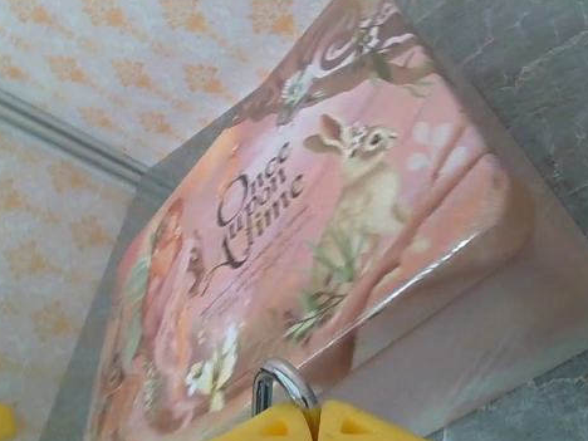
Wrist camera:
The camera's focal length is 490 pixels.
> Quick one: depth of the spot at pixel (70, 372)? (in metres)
0.634 metres
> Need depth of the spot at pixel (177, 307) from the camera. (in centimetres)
23.5 centimetres
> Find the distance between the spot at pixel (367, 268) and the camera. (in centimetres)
14.0 centimetres
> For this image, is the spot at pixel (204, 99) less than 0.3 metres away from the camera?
no
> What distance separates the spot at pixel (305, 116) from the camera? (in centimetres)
21.3 centimetres
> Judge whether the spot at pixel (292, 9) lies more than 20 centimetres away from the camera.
yes
